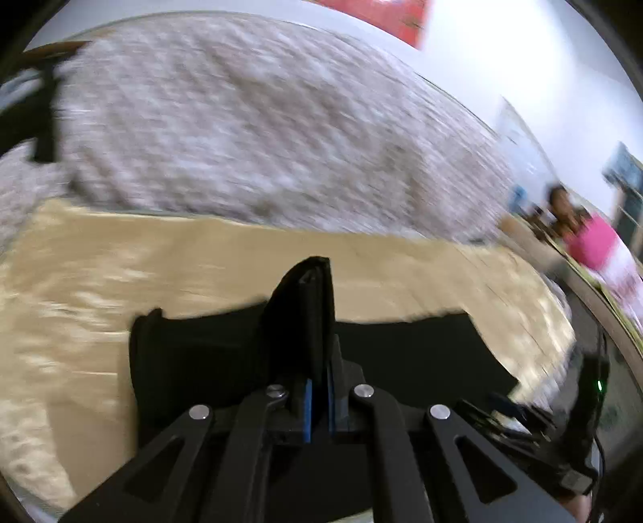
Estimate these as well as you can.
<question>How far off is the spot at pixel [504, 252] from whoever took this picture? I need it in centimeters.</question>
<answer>I'd say 70 cm.</answer>
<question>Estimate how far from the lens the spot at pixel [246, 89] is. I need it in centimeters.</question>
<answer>Approximately 36 cm.</answer>
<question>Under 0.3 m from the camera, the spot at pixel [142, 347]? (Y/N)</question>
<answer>Y</answer>
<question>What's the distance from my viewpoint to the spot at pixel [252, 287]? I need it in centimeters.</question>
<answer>It's about 31 cm away.</answer>
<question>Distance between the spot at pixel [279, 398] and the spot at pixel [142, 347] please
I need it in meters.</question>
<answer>That's roughly 0.18 m.</answer>
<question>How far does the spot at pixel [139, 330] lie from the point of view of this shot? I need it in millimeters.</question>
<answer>Roughly 199 mm from the viewpoint.</answer>
